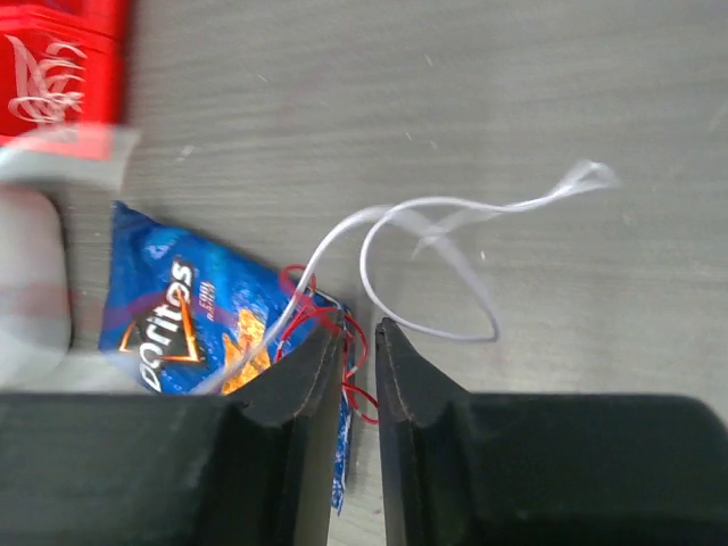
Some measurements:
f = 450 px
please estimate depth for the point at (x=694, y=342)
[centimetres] 27.3 cm from the camera.
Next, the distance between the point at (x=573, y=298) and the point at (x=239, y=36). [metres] Around 0.365 m, point to point.
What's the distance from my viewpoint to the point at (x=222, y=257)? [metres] 0.400 m from the camera.
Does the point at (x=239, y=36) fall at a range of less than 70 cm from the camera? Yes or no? yes
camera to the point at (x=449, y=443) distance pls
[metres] 0.041 m, roughly.
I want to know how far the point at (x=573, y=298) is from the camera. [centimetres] Maybe 30.1 cm.
